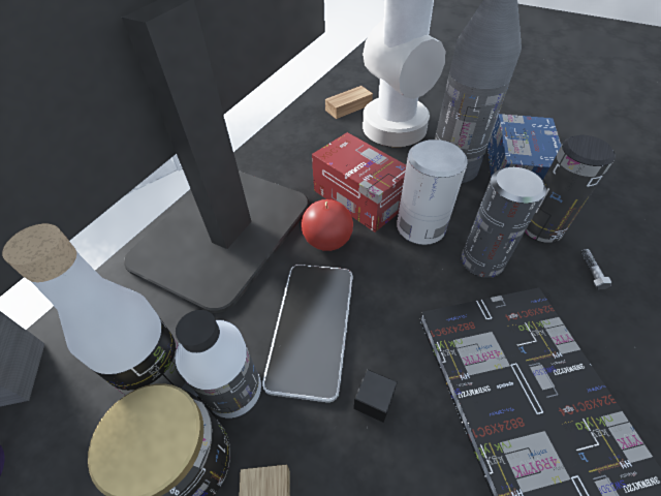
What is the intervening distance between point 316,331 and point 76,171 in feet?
0.881

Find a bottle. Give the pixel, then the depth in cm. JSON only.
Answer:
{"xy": [97, 313], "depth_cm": 25.4}

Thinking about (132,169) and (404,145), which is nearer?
(132,169)

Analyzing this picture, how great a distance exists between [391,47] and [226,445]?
534 millimetres

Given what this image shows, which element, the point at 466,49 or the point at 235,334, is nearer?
the point at 235,334

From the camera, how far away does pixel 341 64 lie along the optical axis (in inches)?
32.85

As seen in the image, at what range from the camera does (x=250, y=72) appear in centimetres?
45.9

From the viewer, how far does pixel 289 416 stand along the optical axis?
0.375 meters

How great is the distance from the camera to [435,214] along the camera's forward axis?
0.461 metres

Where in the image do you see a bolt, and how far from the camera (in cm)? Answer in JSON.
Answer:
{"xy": [596, 271], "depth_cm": 46.2}

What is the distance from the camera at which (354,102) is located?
70.2 cm

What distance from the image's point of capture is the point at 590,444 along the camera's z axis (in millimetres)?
340

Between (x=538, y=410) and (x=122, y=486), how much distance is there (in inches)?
13.75

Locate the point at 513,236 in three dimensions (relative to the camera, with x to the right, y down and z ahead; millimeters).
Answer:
(195, -13, 410)

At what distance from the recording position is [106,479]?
26.2cm

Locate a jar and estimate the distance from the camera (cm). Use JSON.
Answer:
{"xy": [159, 445], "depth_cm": 27.5}

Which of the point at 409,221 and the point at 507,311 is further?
the point at 409,221

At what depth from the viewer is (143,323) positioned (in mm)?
283

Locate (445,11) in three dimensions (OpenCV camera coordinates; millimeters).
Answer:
(302, -618, 1008)

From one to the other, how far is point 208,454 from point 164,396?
55mm

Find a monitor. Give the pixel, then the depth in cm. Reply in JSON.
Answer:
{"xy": [142, 110], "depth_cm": 34.4}
